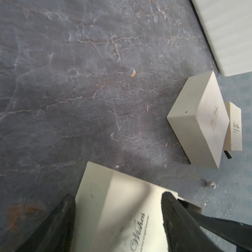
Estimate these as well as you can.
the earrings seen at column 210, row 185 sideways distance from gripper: right: 16.1cm
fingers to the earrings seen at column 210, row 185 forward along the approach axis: 10.9cm
